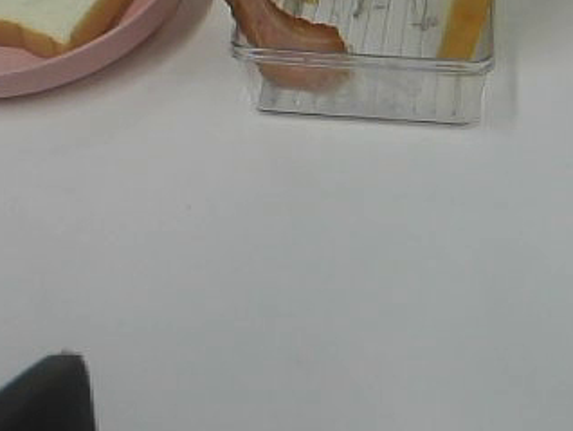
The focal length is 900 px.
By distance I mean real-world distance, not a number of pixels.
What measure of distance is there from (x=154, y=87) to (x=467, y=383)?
0.797 ft

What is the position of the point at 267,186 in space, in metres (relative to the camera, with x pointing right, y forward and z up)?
(-0.009, 0.458, 0.015)

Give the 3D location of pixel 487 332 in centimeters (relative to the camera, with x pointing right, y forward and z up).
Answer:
(8.9, 39.5, -5.2)

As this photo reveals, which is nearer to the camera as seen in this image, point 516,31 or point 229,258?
point 229,258

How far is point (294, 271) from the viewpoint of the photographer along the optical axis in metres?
0.42

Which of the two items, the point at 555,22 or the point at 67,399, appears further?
the point at 555,22

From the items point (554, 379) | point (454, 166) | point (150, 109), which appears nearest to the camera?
point (554, 379)

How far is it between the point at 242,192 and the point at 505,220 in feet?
0.43

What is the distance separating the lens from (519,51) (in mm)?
501

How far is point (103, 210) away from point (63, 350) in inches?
3.04

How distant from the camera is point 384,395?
0.38m

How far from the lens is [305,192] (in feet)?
1.49

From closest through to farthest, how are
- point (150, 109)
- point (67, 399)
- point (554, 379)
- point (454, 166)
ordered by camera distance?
point (67, 399), point (554, 379), point (454, 166), point (150, 109)

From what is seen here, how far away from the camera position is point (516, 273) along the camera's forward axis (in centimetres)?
41.3

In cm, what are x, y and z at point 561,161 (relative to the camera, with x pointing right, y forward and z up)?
(14.1, 45.0, 2.8)

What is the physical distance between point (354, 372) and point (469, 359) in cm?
5.0

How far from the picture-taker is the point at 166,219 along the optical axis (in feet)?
1.48

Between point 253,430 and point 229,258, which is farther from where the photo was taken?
point 229,258

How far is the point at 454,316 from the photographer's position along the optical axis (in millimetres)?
402

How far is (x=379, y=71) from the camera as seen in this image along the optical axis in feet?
1.47

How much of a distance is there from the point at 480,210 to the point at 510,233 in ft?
0.07

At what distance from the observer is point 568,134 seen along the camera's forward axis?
1.514 feet

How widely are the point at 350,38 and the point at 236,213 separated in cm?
13.8
